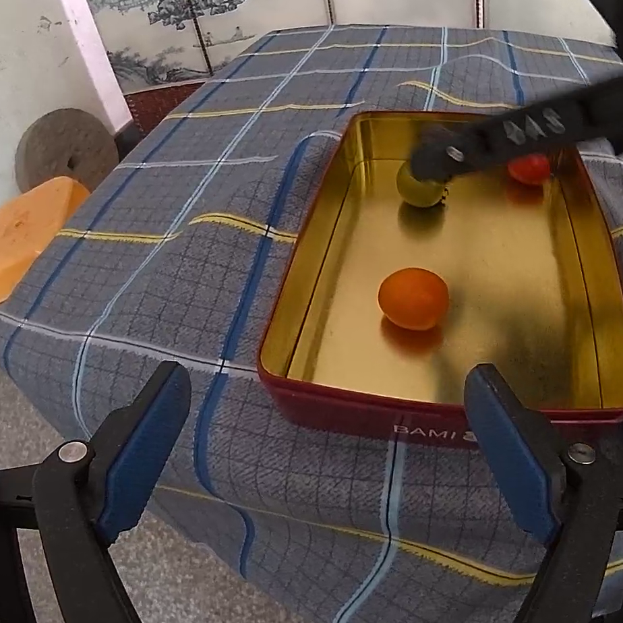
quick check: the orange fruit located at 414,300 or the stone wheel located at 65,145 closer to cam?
orange fruit
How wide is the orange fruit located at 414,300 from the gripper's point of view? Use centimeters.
3.9
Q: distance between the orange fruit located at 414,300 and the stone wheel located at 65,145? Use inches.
62.5
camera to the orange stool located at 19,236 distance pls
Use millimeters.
669
